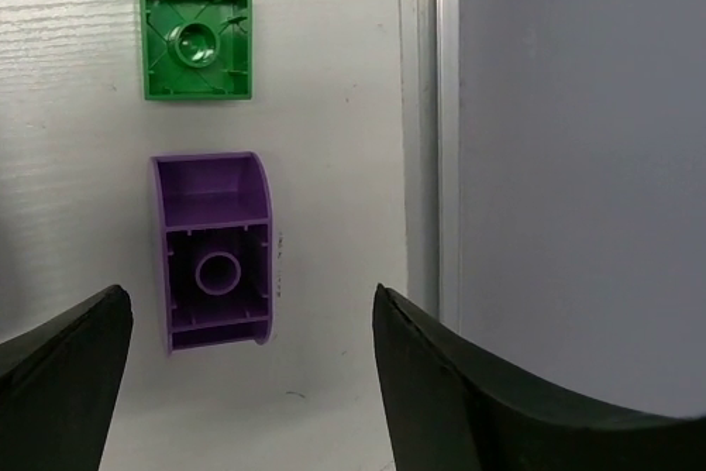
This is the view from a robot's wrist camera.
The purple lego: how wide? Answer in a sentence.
From the image, the width of the purple lego is estimated at 3.1 cm.
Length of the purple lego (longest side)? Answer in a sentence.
Measured along its longest side, the purple lego is about 5.9 cm.
